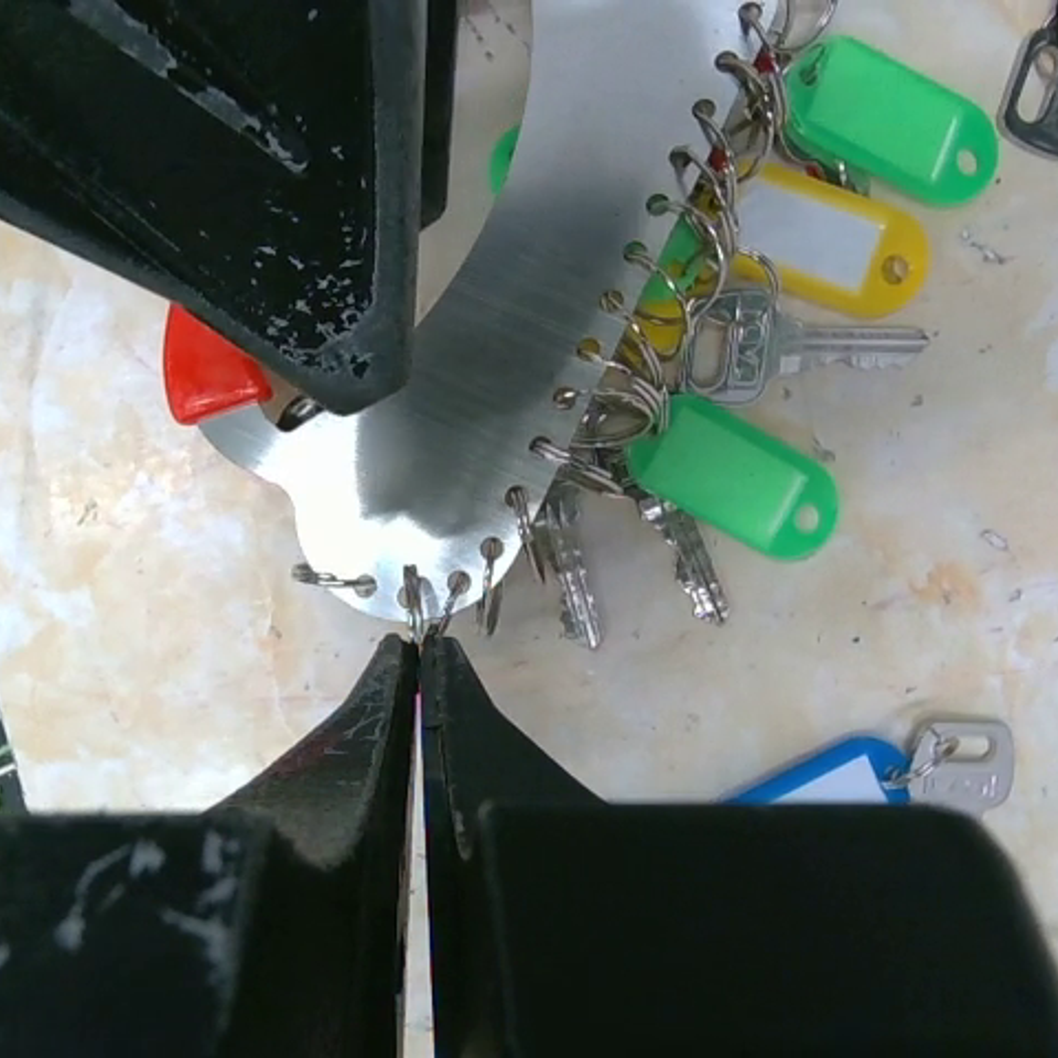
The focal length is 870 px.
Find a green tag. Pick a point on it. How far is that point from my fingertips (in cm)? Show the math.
Where the fingertips would meet: pixel (425, 653), depth ≈ 14.9 cm
Green tag: pixel (867, 111), depth ≈ 17.1 cm
Ahead = object depth - fingertip depth = 17.1 - 14.9 = 2.2 cm
Right of the fingertips ≈ 8.8 cm
Down from the fingertips ≈ -10.5 cm
Distance = √(ahead² + right² + down²) = √(2.2² + 8.8² + (-10.5)²) = 13.9 cm
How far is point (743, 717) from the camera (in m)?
0.188
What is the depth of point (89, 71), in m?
0.075
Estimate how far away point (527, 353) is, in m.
0.155
